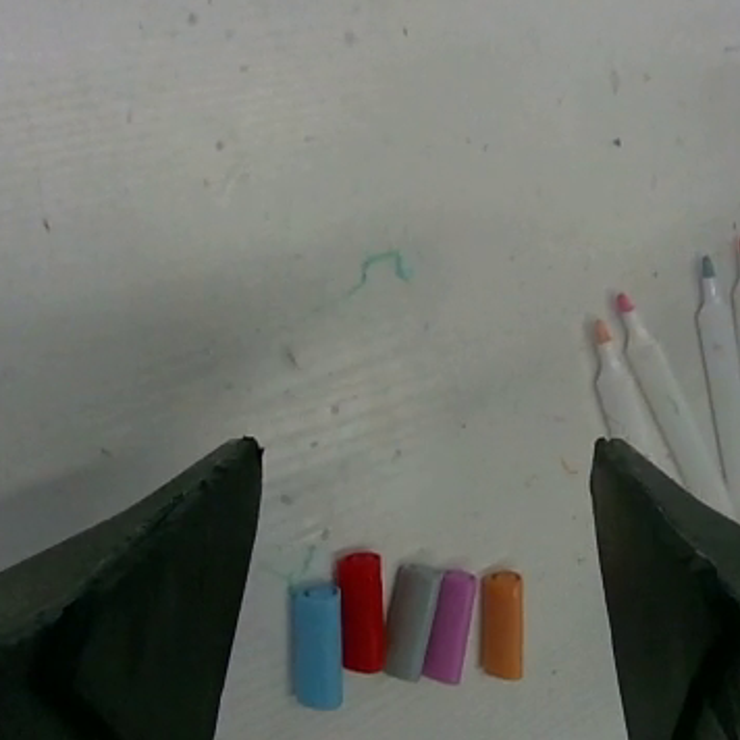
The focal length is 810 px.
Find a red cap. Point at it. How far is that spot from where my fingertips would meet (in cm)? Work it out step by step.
Where the fingertips would meet: at (438, 452), depth ≈ 14.8 cm
Red cap: at (356, 570), depth ≈ 22.2 cm
Ahead = object depth - fingertip depth = 22.2 - 14.8 = 7.4 cm
Right of the fingertips ≈ -2.6 cm
Down from the fingertips ≈ 4.5 cm
Distance = sqrt(ahead^2 + right^2 + down^2) = sqrt(7.4^2 + (-2.6)^2 + 4.5^2) = 9.0 cm
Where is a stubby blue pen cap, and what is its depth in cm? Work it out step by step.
Position in the image: (314, 603)
Edge pixels: (314, 583), (318, 709)
Apparent size = sqrt((318 - 314)^2 + (709 - 583)^2) = 126 px
Actual size ≈ 3.4 cm
Depth = focal length * actual size / apparent size = 810 * 3.4 / 126 = 21.9 cm
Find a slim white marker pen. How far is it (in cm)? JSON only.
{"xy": [734, 435], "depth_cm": 31.1}
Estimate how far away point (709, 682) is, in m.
0.08
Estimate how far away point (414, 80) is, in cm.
23.1
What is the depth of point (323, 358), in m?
0.22
